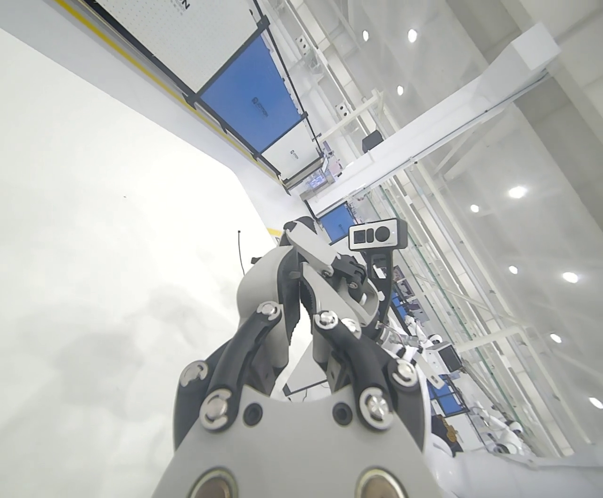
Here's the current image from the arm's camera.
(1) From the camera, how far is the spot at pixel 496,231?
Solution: 3.75 m
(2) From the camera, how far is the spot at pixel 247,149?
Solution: 3.01 m
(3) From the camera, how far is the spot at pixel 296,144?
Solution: 3.41 m
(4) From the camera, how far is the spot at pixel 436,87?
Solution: 3.37 m
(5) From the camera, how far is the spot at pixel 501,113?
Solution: 2.78 m
